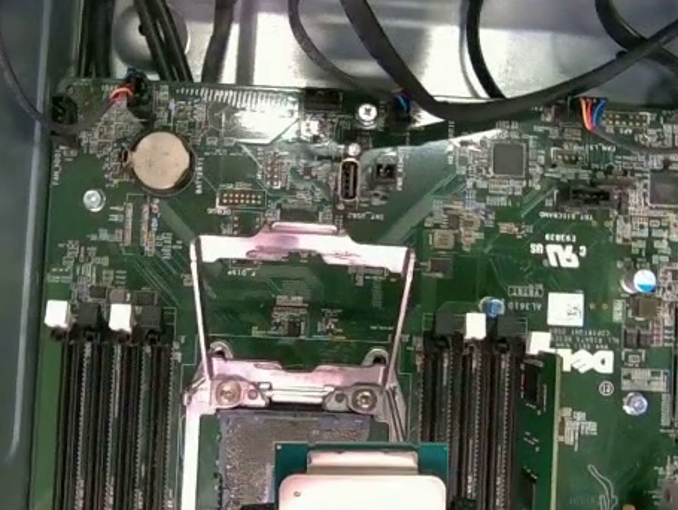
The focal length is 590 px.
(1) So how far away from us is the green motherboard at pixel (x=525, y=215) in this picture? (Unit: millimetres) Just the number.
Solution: 214
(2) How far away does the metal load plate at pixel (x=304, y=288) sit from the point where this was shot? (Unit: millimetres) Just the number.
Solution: 208
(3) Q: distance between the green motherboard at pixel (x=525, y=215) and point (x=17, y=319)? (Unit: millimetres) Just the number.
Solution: 178
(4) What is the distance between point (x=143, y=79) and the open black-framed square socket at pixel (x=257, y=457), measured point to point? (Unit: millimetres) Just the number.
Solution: 133
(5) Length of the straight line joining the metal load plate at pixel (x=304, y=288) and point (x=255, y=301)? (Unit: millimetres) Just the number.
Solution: 18
